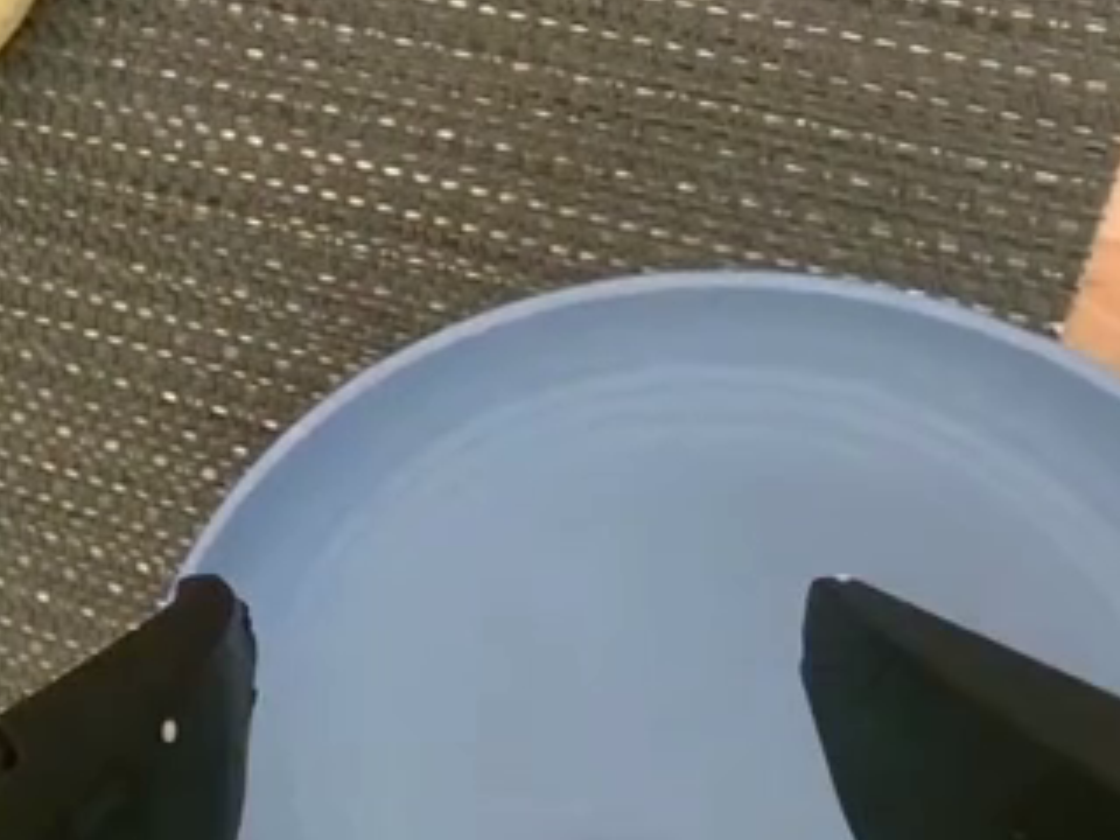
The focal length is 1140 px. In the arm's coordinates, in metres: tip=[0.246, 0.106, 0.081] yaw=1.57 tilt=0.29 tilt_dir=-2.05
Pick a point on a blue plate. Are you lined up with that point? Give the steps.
Blue plate: pixel (526, 540)
Spot straight below the gripper: (618, 434)
Offset right in the image ≈ -0.015 m
Offset up in the image ≈ -0.020 m
Image right, in the arm's axes = (cos(yaw), sin(yaw)) = (cos(1.57), sin(1.57)) = (0.001, 1.000)
Image up, in the arm's axes = (-sin(yaw), cos(yaw)) = (-1.000, 0.001)
Move = offset right * image right + offset up * image up = -0.015 * (0.001, 1.000) + (-0.020) * (-1.000, 0.001) = (0.020, -0.015) m
New position = tip + move = (0.246, 0.106) + (0.020, -0.015) = (0.266, 0.091) m
Length of the move = sqrt(0.020^2 + (-0.015)^2) = 0.025 m
Lined up (within 0.02 m)? 0.025 >= 0.02, so no
